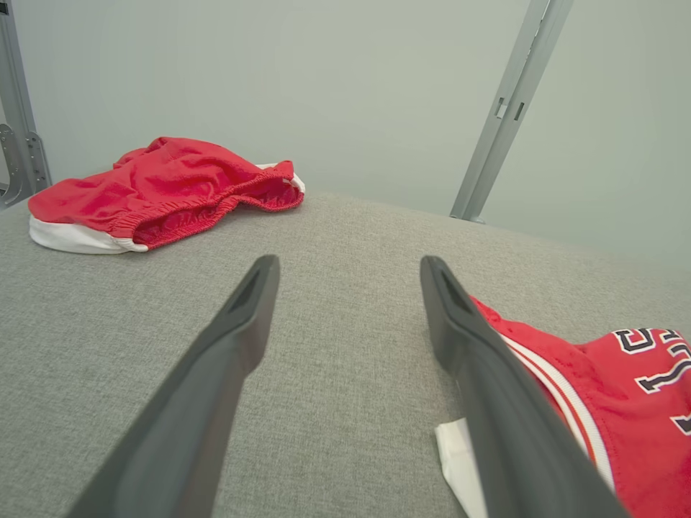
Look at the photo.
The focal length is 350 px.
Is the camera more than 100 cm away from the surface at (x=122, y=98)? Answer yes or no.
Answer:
no
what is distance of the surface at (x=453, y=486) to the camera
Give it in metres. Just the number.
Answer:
0.19
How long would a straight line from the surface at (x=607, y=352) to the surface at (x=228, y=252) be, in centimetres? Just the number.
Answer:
29
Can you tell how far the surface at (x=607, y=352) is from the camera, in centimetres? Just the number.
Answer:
24
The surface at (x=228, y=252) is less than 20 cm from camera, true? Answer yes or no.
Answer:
no
